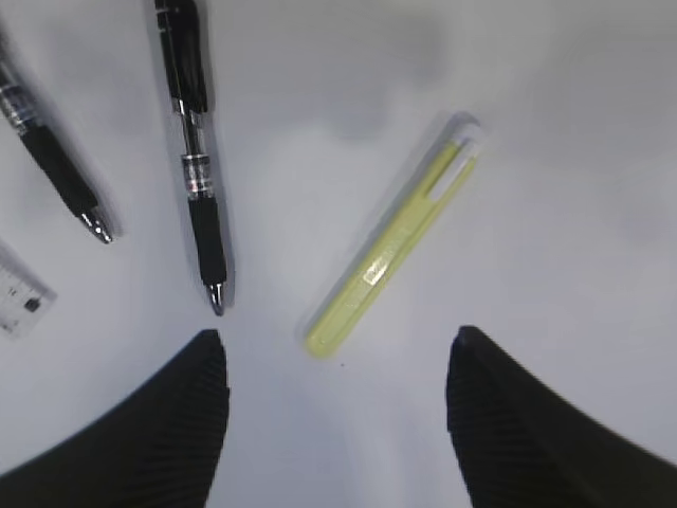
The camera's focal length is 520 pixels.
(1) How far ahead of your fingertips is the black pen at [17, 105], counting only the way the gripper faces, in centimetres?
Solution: 11.8 centimetres
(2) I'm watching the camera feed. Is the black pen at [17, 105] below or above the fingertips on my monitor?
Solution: above
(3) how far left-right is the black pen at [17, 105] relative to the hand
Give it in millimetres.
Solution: left: 127 millimetres
